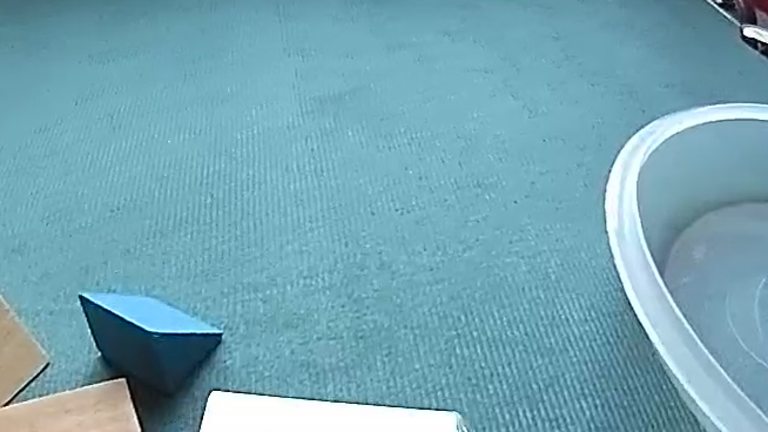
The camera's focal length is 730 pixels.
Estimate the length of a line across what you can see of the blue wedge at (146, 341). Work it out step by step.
Real span ≈ 3.8 cm
Edge pixels: (82, 310), (200, 368)
Apparent span = √((200 − 82)² + (368 − 310)²) = 131 px
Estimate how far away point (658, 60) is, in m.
0.380
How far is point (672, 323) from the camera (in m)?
0.182
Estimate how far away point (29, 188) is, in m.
0.268
